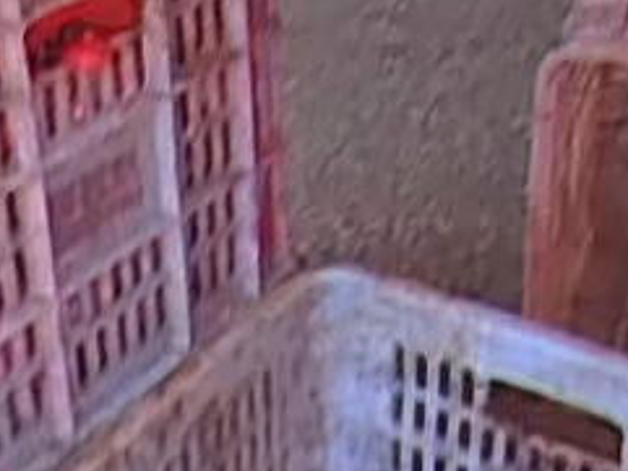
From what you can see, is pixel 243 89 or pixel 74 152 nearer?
pixel 74 152

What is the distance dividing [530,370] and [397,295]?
10.4 centimetres

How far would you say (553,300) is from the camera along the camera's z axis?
1.393 meters

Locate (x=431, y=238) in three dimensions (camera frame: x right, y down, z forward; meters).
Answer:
(0.124, 0.003, 1.626)

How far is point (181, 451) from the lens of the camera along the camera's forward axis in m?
0.902

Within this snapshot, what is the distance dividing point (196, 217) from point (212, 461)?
0.151 meters

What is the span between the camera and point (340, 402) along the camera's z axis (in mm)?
1030

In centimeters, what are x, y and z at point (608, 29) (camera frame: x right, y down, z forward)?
(23.3, -16.3, 120.4)

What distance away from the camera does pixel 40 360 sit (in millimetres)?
818

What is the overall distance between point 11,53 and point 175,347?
0.810ft

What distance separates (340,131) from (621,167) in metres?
0.441

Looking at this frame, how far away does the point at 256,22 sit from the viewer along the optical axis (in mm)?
877

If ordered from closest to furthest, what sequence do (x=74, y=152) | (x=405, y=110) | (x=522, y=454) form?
(x=74, y=152)
(x=522, y=454)
(x=405, y=110)

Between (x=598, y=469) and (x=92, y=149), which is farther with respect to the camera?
(x=598, y=469)

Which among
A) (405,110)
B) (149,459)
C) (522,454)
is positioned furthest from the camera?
(405,110)

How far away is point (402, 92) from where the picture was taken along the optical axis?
1.947 meters

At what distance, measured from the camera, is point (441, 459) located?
1.013 metres

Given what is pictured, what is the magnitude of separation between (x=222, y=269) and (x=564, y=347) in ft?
0.682

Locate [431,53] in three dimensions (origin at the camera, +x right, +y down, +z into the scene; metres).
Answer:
(0.156, -0.243, 2.042)

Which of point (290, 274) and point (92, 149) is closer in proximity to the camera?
point (92, 149)

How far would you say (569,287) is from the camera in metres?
1.412

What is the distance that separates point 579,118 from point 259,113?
510 mm

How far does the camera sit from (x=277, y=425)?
993 millimetres
